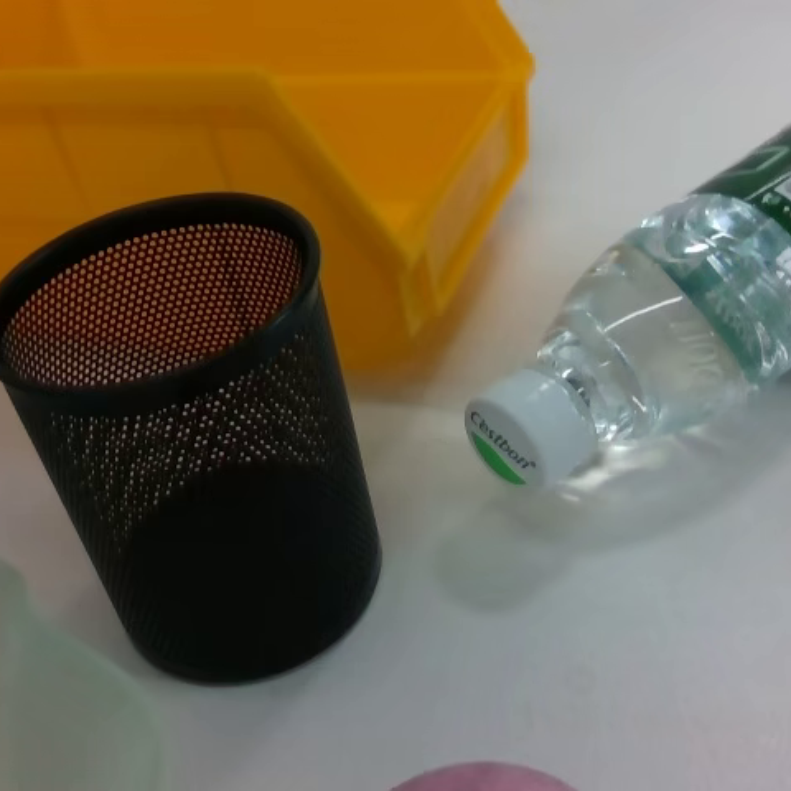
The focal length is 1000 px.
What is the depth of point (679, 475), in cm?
29.3
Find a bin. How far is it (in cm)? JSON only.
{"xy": [285, 114], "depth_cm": 28.3}
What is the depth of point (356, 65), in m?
0.406
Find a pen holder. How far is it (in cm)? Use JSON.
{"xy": [185, 445], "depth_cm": 21.9}
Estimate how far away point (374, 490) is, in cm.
31.4
